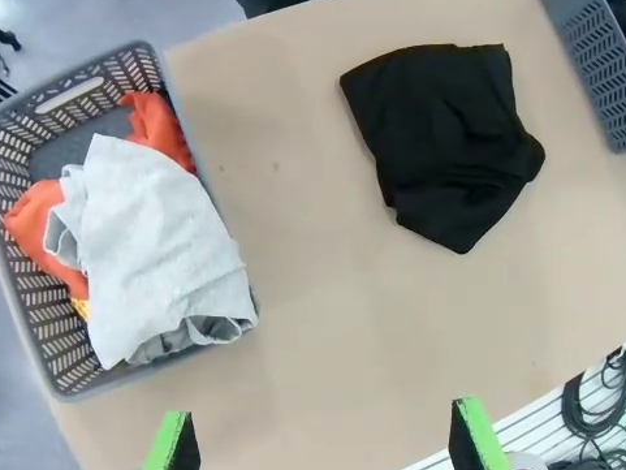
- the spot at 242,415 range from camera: 0.527 m.
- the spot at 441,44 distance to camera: 0.541 m.
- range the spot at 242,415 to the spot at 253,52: 0.440 m.
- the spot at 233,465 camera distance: 0.523 m.
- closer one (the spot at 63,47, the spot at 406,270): The spot at 406,270.
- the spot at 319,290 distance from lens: 0.542 m.
